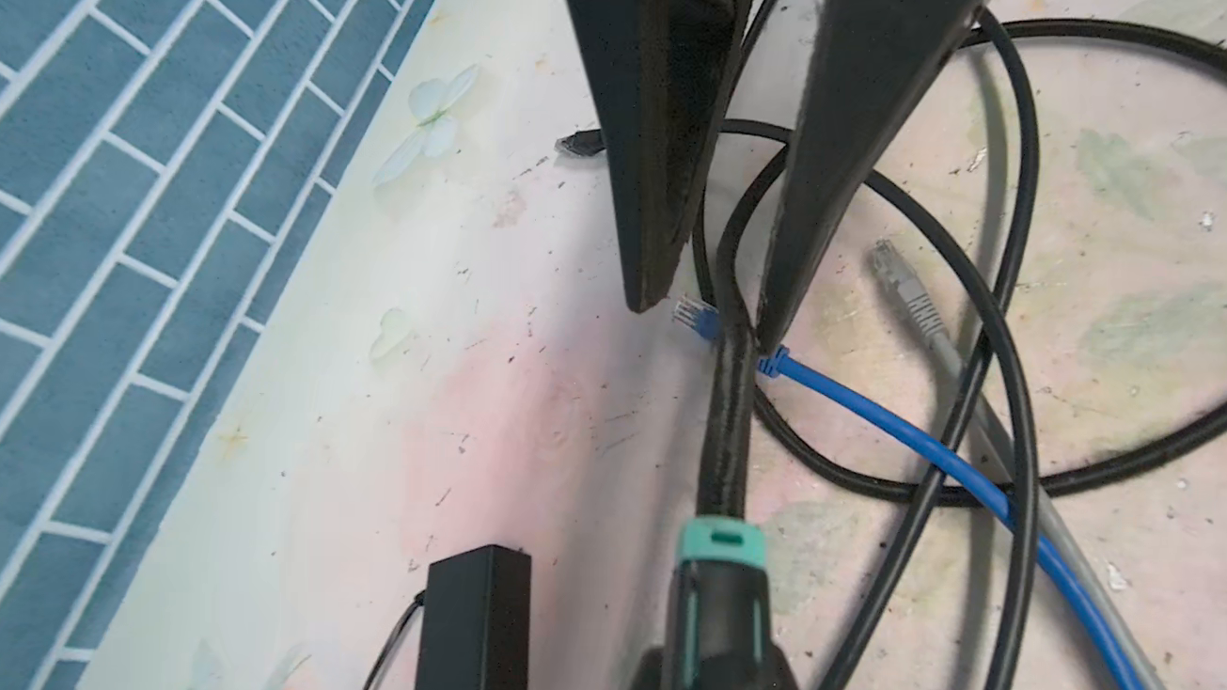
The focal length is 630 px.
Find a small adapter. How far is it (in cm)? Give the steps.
Pixel: (477, 592)
Edges: (420, 645), (527, 654)
Size in the image = sqrt((527 - 420)^2 + (654 - 645)^2) = 107 px
Real size: about 4.0 cm
Depth = focal length * real size / size in the image = 630 * 4.0 / 107 = 23.6 cm
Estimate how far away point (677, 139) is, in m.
0.132
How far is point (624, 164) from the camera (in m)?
0.114
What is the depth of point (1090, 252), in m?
0.221
